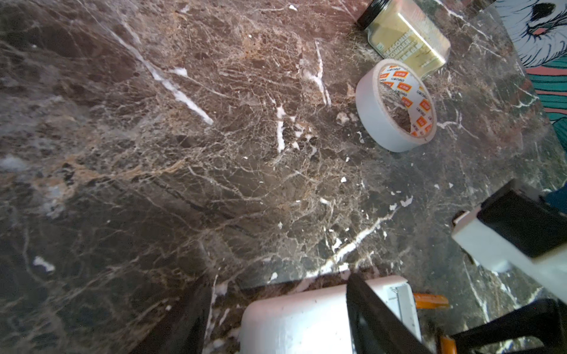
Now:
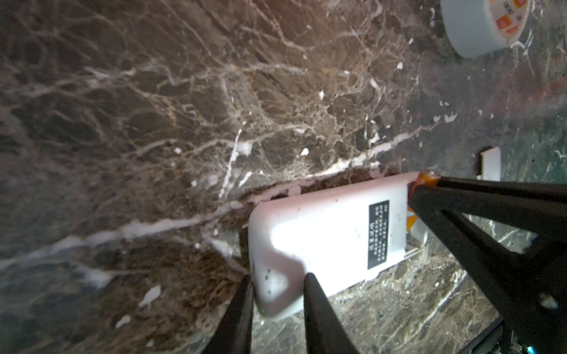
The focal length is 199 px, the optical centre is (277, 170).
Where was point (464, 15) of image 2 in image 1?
[382, 132]
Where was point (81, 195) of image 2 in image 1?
out of view
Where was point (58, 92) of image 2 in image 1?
[87, 290]
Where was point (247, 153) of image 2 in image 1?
[224, 293]
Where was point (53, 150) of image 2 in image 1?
[78, 335]
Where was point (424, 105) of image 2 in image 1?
[376, 200]
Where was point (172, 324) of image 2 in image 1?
out of view
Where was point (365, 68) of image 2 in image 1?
[313, 192]
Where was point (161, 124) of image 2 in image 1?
[156, 290]
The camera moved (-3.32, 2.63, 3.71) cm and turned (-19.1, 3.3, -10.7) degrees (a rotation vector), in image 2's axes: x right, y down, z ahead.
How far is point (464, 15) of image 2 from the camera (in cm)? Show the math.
In image 1: (382, 132)
Lens distortion: small, but non-square pixels can throw off triangulation
Depth: about 14.4 cm
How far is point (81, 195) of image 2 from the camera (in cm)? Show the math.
In image 1: out of view, so can't triangulate
Depth: about 6.9 cm
